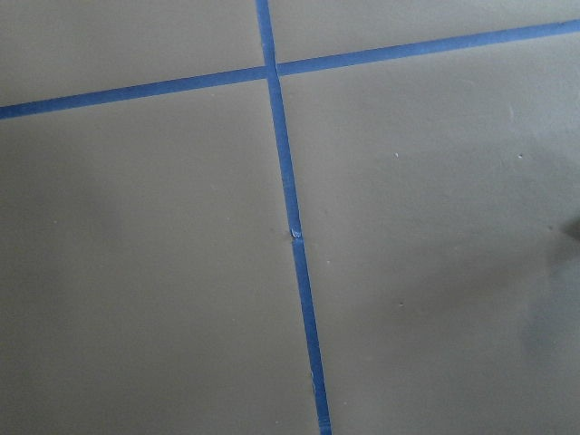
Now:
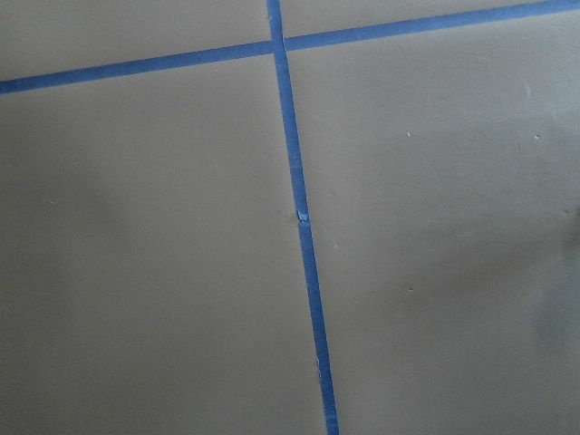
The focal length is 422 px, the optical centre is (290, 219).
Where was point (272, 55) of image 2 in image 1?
[265, 80]
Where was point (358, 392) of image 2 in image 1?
[351, 404]
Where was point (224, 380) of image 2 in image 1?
[220, 393]
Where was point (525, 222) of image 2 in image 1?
[510, 238]
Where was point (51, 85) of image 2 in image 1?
[53, 110]
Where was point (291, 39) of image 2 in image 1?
[283, 65]
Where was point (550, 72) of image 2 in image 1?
[532, 95]
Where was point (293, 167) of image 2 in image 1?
[286, 186]
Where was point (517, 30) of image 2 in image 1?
[499, 54]
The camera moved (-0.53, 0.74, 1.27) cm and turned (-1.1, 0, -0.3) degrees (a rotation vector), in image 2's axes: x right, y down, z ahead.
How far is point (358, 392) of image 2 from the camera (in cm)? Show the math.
In image 1: (351, 404)
Lens distortion: small
Without the rotation = (351, 404) rotated by (1.1, 0, 0.3) degrees = (350, 395)
Disparity in x = 350 - 358 = -8 px, too small to triangulate
Estimated depth ≈ 34.6 cm
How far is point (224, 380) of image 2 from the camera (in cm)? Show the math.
In image 1: (220, 393)
Lens distortion: small
Without the rotation = (220, 393) rotated by (1.1, 0, 0.3) degrees = (220, 383)
Disparity in x = 220 - 224 = -4 px, too small to triangulate
Estimated depth ≈ 34.5 cm
